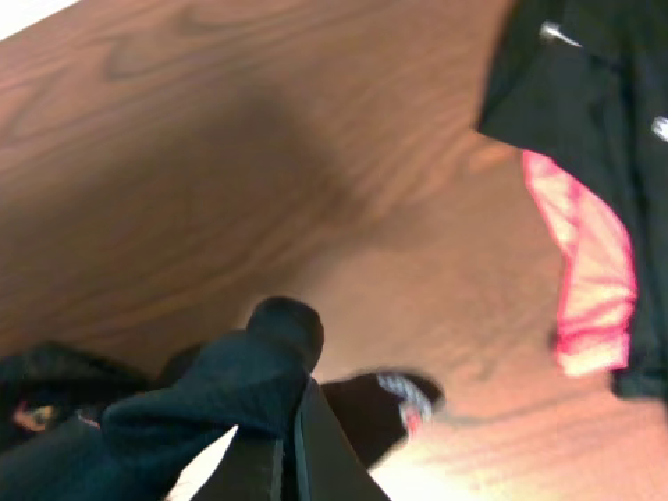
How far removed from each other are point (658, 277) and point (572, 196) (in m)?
0.098

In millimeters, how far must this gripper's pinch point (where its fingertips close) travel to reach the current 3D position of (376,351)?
348

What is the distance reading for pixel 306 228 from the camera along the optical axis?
44.0 cm

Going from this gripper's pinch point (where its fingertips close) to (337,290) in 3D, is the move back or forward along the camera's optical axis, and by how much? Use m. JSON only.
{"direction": "forward", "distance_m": 0.342}

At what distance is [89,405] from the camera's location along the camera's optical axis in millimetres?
404

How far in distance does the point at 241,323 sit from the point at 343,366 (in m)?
0.105

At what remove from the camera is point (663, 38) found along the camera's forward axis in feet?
1.452

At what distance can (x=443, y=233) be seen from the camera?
0.444 m

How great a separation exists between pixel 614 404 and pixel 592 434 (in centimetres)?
3.4

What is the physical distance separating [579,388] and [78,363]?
0.472 m

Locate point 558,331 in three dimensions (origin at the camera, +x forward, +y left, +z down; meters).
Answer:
(0.437, -0.204, 0.075)

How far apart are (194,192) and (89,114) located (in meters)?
0.141

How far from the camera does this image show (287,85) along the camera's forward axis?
0.450m

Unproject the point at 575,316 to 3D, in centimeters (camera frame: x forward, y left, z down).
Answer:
(43.4, -21.7, 6.0)

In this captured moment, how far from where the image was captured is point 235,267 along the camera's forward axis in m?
0.436

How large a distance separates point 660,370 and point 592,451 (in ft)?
0.304

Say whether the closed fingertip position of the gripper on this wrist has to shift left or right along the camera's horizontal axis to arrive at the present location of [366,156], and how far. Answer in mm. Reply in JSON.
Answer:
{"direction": "right", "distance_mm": 41}

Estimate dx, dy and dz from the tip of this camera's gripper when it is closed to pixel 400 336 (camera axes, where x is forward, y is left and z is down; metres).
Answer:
(0.341, -0.071, 0.046)

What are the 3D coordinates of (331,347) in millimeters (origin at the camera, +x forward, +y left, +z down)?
(431, 3, 92)

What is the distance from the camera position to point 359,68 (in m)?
0.453

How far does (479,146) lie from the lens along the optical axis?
45.1cm

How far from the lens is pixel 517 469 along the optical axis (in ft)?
1.408
